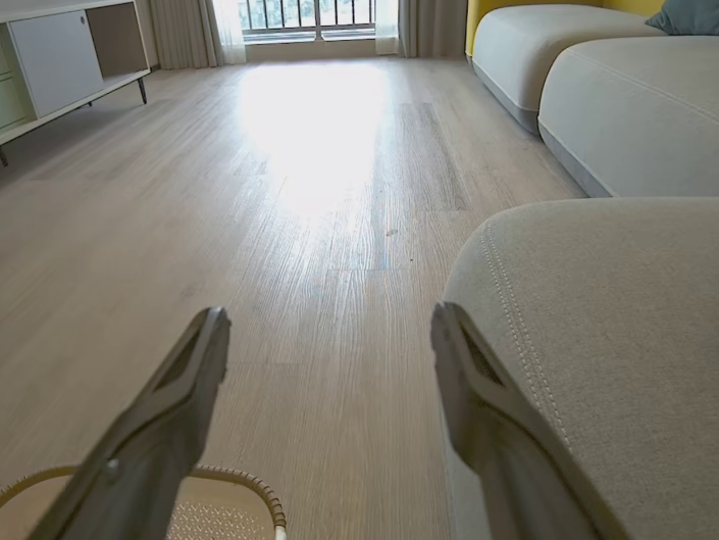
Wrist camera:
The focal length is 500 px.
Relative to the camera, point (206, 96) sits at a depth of 2.56 metres.
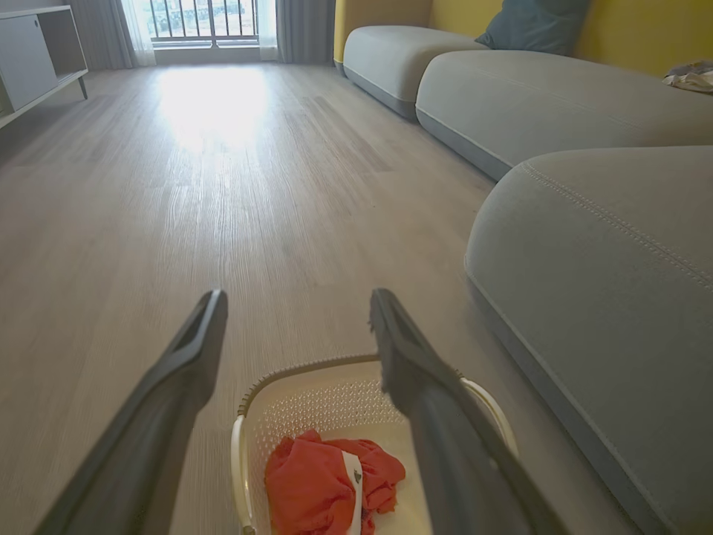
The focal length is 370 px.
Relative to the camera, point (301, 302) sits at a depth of 0.78 metres.
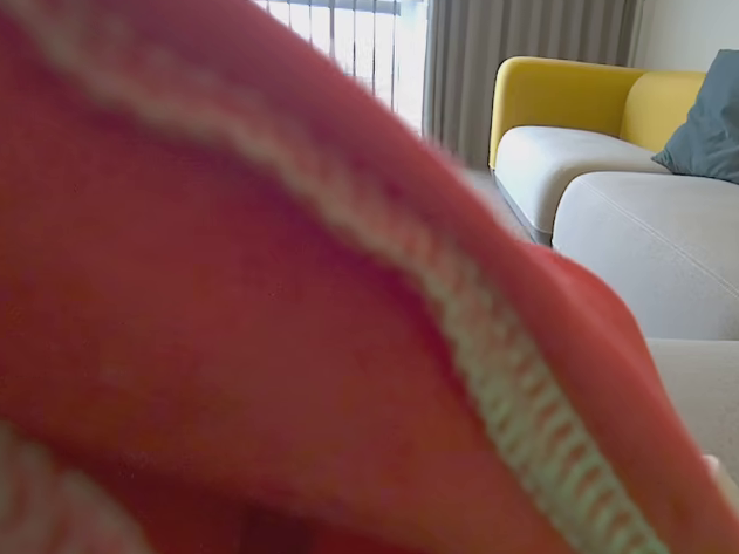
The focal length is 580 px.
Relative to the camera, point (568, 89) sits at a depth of 2.68 metres.
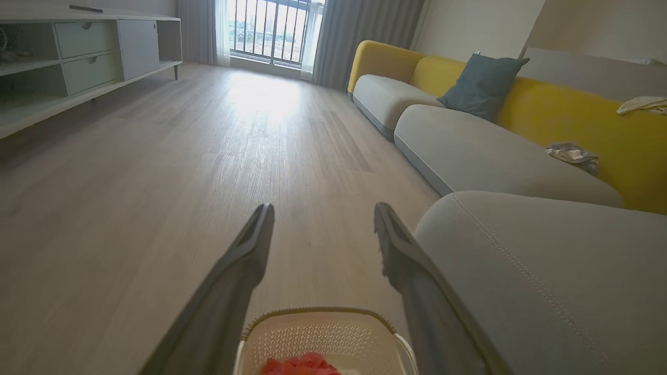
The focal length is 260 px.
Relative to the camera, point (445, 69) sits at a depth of 2.22 metres.
